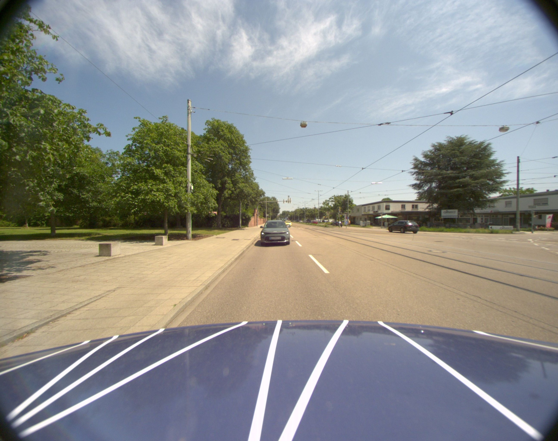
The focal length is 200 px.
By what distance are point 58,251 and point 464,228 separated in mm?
48399

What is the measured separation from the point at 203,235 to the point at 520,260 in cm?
1969

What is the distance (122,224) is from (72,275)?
104ft

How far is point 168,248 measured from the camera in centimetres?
1068

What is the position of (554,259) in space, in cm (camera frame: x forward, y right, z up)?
(819, 1148, -155)

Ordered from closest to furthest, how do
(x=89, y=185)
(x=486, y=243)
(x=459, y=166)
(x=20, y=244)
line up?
1. (x=20, y=244)
2. (x=486, y=243)
3. (x=89, y=185)
4. (x=459, y=166)

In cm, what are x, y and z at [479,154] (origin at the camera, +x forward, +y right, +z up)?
(3755, 3826, 1300)

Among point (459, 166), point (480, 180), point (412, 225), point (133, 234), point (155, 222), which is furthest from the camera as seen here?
point (459, 166)

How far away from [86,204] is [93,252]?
9.04 m

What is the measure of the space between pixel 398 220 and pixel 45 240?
60545 millimetres

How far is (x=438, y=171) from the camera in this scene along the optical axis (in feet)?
123

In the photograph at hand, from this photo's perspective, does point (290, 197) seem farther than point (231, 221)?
Yes

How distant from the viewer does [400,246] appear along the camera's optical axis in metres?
11.9

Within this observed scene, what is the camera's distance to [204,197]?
51.2ft

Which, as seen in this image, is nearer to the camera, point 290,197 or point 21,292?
point 21,292

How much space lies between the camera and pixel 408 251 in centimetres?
1000

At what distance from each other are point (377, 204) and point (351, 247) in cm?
5086

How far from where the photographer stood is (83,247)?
10265 millimetres

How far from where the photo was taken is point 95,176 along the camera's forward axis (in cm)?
1603

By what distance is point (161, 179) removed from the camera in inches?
575

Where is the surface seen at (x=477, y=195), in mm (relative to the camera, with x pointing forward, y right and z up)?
(38914, 39164, 5417)

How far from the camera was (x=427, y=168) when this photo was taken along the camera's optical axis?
42488mm

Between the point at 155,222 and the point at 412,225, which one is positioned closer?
the point at 412,225
